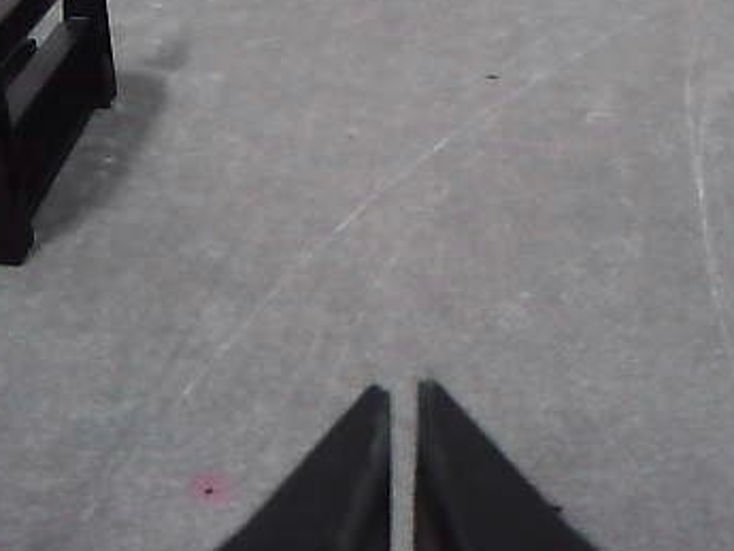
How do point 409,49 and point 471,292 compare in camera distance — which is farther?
point 409,49

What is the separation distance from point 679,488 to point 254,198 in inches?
7.08

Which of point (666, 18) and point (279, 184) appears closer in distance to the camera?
point (279, 184)

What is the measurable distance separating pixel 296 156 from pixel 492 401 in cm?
14.5

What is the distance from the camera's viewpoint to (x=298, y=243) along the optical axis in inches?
13.34

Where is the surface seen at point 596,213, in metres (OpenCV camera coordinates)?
(0.088, -0.023, 0.363)

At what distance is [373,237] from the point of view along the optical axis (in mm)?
344

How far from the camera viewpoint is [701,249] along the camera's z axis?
349mm

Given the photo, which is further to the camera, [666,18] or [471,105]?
[666,18]

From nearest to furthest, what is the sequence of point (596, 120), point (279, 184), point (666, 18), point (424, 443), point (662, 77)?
point (424, 443)
point (279, 184)
point (596, 120)
point (662, 77)
point (666, 18)

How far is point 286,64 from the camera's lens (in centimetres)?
44.5

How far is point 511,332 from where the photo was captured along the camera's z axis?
30.9cm

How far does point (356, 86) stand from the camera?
0.431 m

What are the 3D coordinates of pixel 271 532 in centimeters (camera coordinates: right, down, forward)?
(-0.8, 2.3, 8.8)

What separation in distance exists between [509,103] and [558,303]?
0.137 m

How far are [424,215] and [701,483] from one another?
139 millimetres

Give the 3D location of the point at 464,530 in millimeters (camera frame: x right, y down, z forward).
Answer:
(9, 23, 88)

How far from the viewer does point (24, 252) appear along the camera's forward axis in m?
0.325

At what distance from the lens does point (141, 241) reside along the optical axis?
33.5 centimetres

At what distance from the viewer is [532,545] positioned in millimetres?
84

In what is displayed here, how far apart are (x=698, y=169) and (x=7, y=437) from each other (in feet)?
0.913

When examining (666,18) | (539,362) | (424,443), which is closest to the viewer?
(424,443)

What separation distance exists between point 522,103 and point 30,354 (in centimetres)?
24.0
